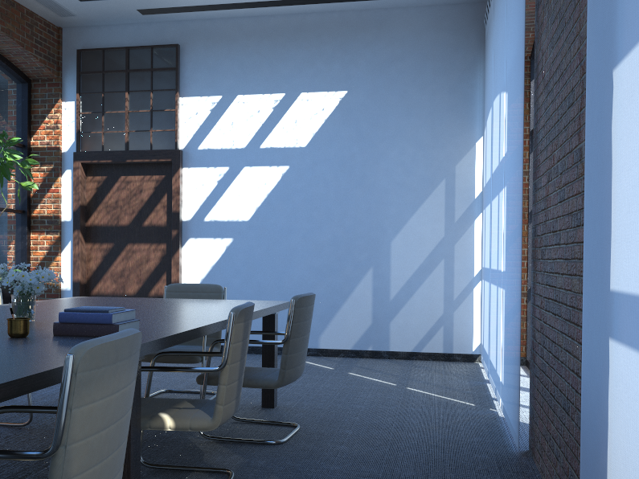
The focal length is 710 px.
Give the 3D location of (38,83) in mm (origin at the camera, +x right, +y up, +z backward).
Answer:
(-3526, 1953, -8895)

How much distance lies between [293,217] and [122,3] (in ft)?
10.1

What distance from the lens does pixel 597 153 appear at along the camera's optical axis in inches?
87.7

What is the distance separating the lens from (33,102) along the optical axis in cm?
890

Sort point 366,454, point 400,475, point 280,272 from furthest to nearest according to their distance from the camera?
point 280,272 → point 366,454 → point 400,475

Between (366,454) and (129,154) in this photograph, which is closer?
(366,454)

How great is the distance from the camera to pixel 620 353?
190 centimetres

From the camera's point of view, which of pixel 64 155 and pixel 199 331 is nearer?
pixel 199 331

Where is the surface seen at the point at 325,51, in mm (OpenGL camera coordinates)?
(70, 2181, -8361)

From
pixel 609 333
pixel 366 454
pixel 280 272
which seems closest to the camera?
pixel 609 333

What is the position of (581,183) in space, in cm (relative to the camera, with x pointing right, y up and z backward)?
(103, 22, -287)

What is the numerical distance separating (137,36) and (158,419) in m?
6.59

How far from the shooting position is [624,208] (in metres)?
1.90

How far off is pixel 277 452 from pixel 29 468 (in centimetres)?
138

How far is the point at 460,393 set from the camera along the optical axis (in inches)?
241

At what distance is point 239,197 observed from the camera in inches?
334

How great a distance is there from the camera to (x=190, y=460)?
3939 mm

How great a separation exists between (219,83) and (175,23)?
927 mm

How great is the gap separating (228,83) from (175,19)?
1.02 m

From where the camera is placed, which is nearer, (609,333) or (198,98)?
(609,333)

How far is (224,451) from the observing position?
4153 mm

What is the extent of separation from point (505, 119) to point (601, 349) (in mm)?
3475

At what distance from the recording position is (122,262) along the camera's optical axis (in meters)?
8.77
